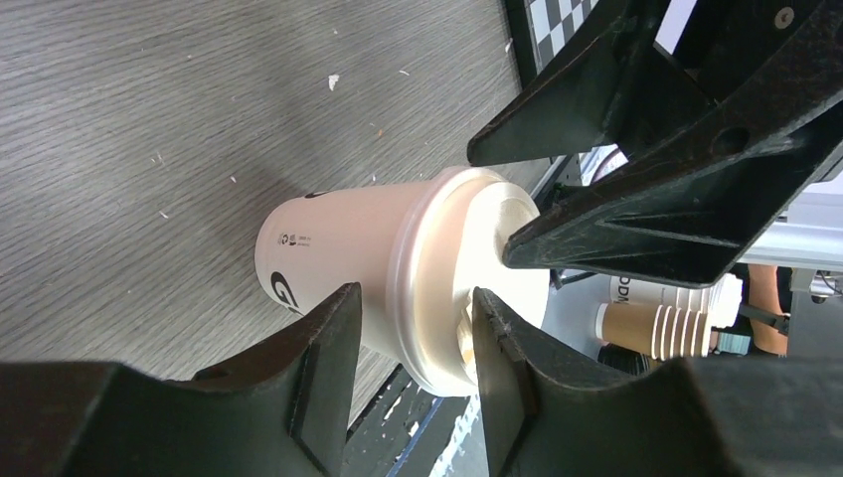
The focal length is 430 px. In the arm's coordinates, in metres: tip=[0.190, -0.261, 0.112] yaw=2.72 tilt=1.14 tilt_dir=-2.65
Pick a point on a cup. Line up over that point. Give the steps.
Cup: pixel (411, 238)
Going straight down, the gripper lands at: (299, 275)
Gap right in the picture ≈ -0.009 m (as if seen from straight overhead; perspective puts the point's pixel right of the landing spot)
Gap up in the picture ≈ 0.019 m
Picture right, in the arm's axes = (cos(yaw), sin(yaw)) = (cos(2.72), sin(2.72)) = (-0.912, 0.409)
Picture up, in the arm's axes = (-sin(yaw), cos(yaw)) = (-0.409, -0.912)
Move = gap right × picture right + gap up × picture up = -0.009 × (-0.912, 0.409) + 0.019 × (-0.409, -0.912) = (0.000, -0.021) m
New position = tip + move = (0.190, -0.261) + (0.000, -0.021) = (0.190, -0.282) m
Distance to move = √(0.000² + (-0.021)²) = 0.021 m
Lined up before the move (within 0.02 m)? 0.021 ≥ 0.02, so no
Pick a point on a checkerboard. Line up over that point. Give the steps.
Checkerboard: pixel (560, 20)
Going straight down, the gripper lands at: (299, 275)
Gap right in the picture ≈ 0.339 m
Gap up in the picture ≈ 0.228 m
Picture right, in the arm's axes = (cos(yaw), sin(yaw)) = (cos(2.72), sin(2.72)) = (-0.912, 0.409)
Picture up, in the arm's axes = (-sin(yaw), cos(yaw)) = (-0.409, -0.912)
Move = gap right × picture right + gap up × picture up = 0.339 × (-0.912, 0.409) + 0.228 × (-0.409, -0.912) = (-0.402, -0.069) m
New position = tip + move = (0.190, -0.261) + (-0.402, -0.069) = (-0.212, -0.330) m
Distance to move = √((-0.402)² + (-0.069)²) = 0.408 m
Lined up before the move (within 0.02 m)? 0.408 ≥ 0.02, so no
